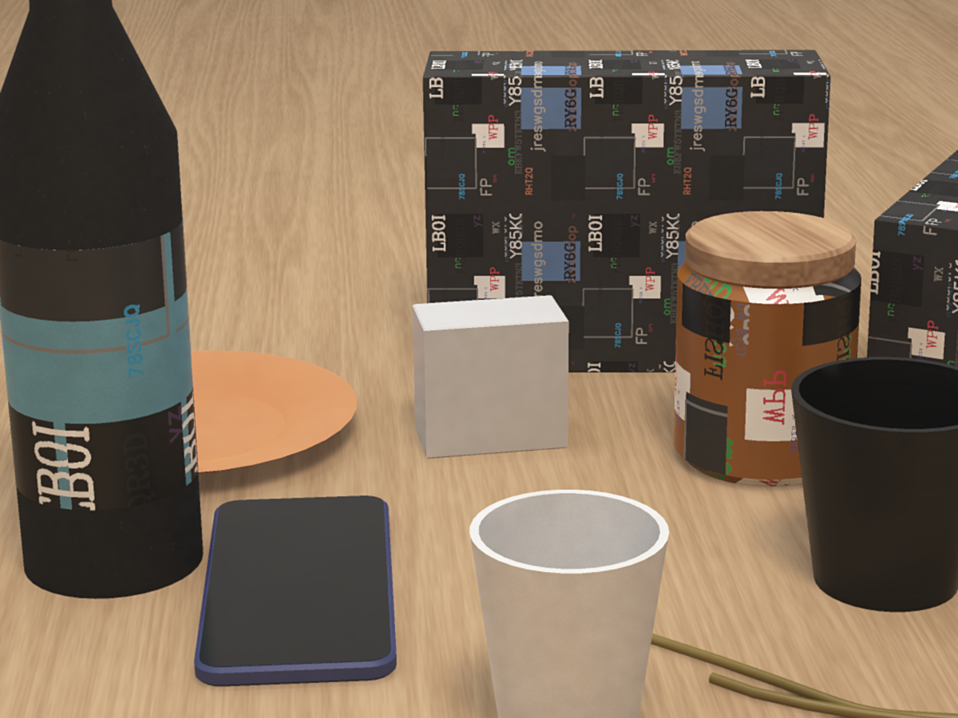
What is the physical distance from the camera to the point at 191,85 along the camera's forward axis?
1.770 metres

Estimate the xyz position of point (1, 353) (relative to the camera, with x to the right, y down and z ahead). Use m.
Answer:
(-0.262, -0.003, 1.141)

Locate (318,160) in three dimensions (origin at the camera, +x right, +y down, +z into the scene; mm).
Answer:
(-118, -146, 1527)

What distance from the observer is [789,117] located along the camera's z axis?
3.446 ft

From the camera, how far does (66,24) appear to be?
796mm

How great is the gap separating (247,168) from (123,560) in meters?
0.692

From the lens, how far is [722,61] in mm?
1074

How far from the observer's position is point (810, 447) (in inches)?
32.60

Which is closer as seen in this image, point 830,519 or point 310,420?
point 830,519

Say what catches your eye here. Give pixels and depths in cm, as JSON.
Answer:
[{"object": "phone", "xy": [298, 593], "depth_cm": 84.1}]

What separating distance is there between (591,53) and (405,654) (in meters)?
0.408

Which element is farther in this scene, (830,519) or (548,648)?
(830,519)

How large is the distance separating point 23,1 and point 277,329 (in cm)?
110.8

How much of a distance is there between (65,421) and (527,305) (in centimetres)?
25.8

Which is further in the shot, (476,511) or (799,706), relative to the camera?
(476,511)

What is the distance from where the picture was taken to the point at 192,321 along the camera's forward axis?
1188 millimetres

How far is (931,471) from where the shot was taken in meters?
0.806

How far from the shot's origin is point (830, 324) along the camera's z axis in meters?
0.932
